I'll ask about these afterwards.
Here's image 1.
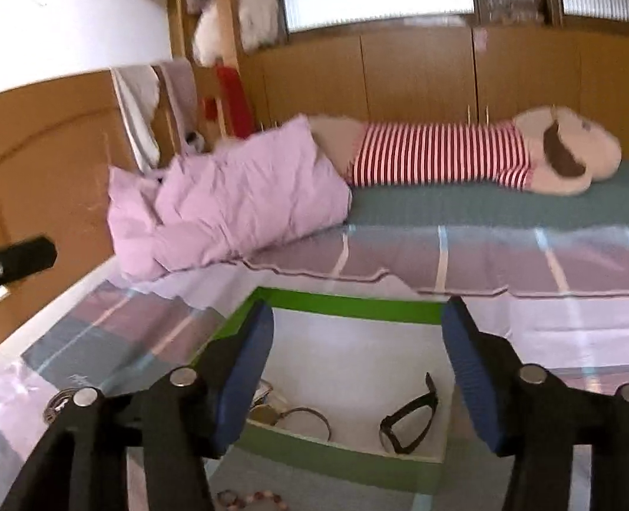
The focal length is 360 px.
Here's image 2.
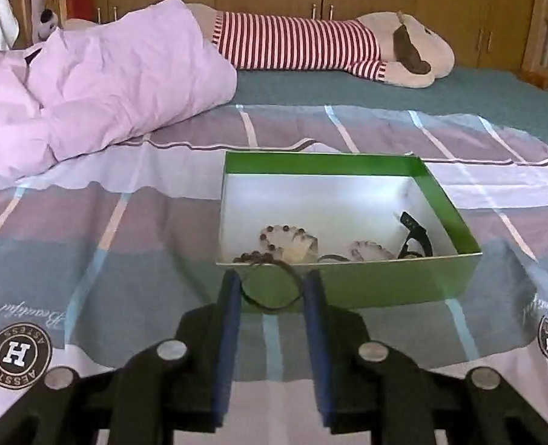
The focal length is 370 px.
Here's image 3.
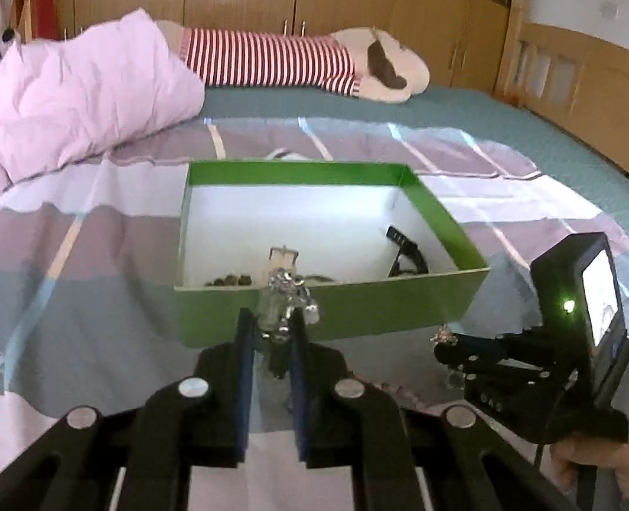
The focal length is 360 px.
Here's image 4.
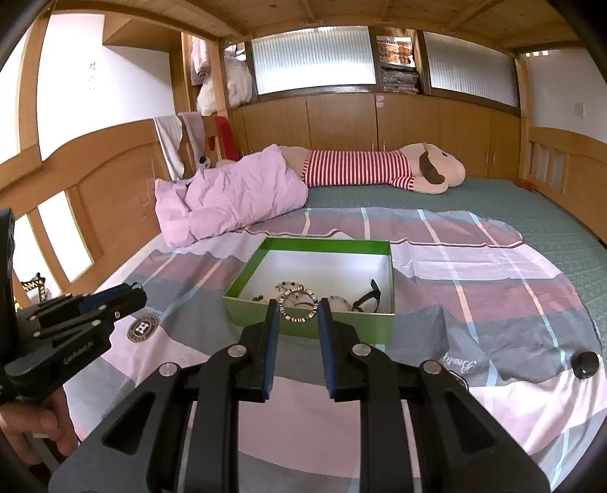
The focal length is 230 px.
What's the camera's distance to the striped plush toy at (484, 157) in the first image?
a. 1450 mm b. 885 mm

b

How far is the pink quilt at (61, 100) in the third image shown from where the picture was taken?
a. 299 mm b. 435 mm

b

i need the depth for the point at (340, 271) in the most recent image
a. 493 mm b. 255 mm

a

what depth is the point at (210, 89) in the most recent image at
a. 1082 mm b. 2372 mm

a

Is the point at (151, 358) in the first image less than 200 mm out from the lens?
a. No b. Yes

a

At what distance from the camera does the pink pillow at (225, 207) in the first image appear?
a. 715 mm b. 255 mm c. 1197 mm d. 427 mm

a

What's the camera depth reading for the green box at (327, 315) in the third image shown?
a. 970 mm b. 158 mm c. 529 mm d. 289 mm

d

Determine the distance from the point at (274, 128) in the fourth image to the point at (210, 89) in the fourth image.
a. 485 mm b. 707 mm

a

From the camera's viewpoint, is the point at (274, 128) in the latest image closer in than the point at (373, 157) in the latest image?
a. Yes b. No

b

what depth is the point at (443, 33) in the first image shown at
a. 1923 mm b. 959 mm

b

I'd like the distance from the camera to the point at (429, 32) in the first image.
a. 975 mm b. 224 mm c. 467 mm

a

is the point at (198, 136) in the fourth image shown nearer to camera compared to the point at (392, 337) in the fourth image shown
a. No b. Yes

a

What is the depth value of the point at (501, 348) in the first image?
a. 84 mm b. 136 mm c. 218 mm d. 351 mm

a

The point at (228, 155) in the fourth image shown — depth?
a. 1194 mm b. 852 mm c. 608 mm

a

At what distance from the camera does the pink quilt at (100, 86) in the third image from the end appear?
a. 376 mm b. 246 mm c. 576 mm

c

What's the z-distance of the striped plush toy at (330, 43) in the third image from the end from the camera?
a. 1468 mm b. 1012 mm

b

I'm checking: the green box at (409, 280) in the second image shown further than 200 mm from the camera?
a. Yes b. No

a

